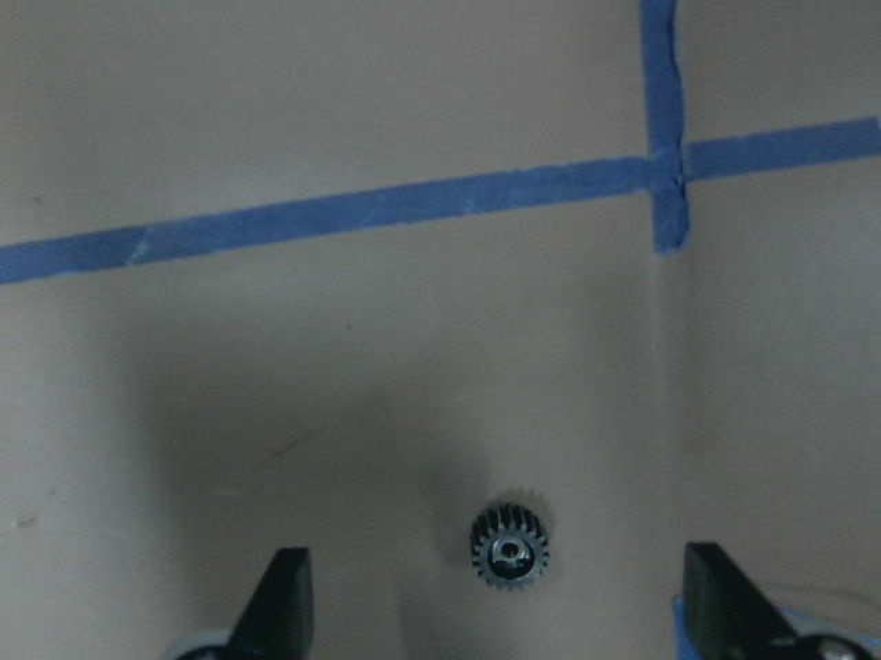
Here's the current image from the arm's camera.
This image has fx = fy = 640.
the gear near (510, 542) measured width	2.2 centimeters
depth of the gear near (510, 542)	18.2 centimeters
